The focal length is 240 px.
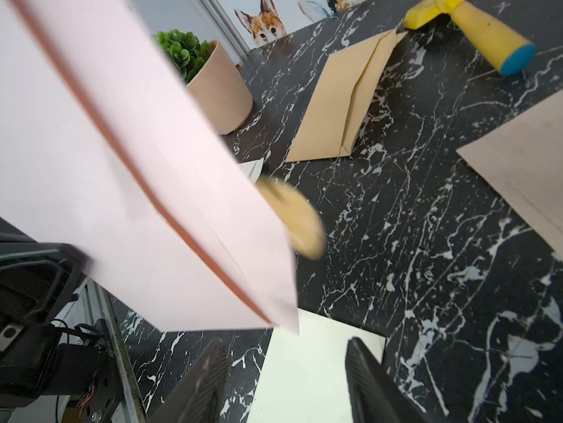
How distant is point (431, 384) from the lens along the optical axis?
15.2 centimetres

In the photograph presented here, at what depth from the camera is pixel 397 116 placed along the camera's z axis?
26.9cm

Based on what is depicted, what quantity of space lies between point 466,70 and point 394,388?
30.2 cm

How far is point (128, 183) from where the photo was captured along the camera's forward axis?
0.283ft

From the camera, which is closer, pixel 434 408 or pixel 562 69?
pixel 434 408

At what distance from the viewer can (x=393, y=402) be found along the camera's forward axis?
62 mm

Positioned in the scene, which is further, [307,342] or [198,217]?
[307,342]

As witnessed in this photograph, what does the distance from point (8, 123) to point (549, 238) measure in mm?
277

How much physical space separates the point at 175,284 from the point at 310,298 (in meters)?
0.138

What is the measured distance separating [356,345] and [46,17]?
0.405ft

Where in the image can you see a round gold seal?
(295, 220)

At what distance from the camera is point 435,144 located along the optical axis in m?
0.226

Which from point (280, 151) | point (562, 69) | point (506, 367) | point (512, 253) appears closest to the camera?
point (506, 367)

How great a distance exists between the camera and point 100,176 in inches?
3.44

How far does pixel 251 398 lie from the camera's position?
22.0 centimetres

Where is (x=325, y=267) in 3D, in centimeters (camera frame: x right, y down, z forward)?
(4.4, 5.2, 23.5)

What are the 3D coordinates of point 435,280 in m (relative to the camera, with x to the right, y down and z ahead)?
(0.117, 0.049, 0.176)

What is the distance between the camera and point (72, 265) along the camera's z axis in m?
0.135
